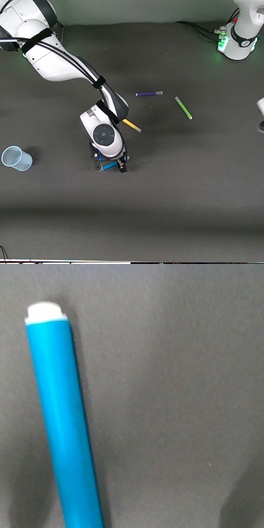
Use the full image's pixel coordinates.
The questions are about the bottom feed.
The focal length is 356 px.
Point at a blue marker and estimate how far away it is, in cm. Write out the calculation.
Position in the image: (66, 468)
Endpoints: (53, 469), (92, 462)
Apparent span = √((92 - 53)² + (469 - 462)²) = 40 px
True span ≈ 1.5 cm
Distance = focal length · true span / apparent span = 356 · 1.5 / 40 = 13.3 cm
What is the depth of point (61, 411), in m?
0.13
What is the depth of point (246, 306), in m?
0.13
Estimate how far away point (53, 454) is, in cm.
13.3
